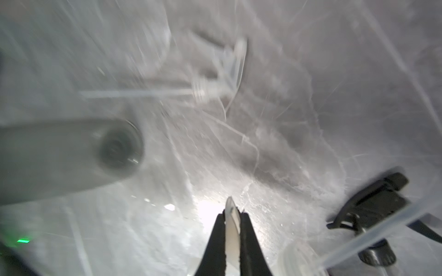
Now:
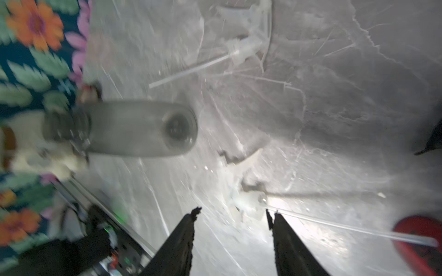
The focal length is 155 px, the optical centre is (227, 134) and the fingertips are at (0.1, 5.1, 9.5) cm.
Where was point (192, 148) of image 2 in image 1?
[133, 174]
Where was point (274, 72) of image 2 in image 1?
[235, 122]
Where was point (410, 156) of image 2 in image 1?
[323, 225]
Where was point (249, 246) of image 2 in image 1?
out of view
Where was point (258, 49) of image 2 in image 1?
[225, 95]
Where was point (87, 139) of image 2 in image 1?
out of view
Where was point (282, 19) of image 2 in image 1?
[253, 71]
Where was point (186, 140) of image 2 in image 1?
[126, 165]
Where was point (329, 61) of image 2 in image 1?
[284, 129]
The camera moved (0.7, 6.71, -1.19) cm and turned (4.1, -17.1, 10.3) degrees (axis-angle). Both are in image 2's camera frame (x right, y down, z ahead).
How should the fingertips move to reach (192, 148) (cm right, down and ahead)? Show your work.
Same point in image 1: (133, 174)
Lens distortion: small
Corrected for the turn = (133, 174) rotated by (-4.1, 17.1, -10.3) degrees = (195, 192)
Disparity in y = 192 - 148 = 44 px
Pixels from centre = 192 - 134 = 58 px
Depth = (focal length * move down - pixels from centre * move ahead) / disparity = (155 * 6.71 - 58 * (-1.19)) / 44 = (1040.05 - (-69.02)) / 44 = 1109.07 / 44 = 25.2 cm
Right of the camera ≈ -5.8 cm
Down from the camera ≈ 2.0 cm
From the fingertips = (right, down, depth) - fingertips = (-5.8, 2.0, 25.2) - (0.1, 5.1, 9.5) = (-5.9, -3.1, 15.7) cm
Between the fingers? no
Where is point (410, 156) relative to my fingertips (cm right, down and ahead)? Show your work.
Same point in image 1: (323, 225)
Lens distortion: small, but non-square pixels can throw off triangulation
Depth ≈ 14.7 cm
Right of the camera = (x - centre x) * depth / focal length = (410 - 227) * 14.7 / 155 = 17.4 cm
Down from the camera = (y - centre y) * depth / focal length = (156 - 134) * 14.7 / 155 = 2.1 cm
From the fingertips = (right, down, depth) - fingertips = (17.4, 2.1, 14.7) - (0.1, 5.1, 9.5) = (17.3, -3.0, 5.2) cm
Between the fingers? no
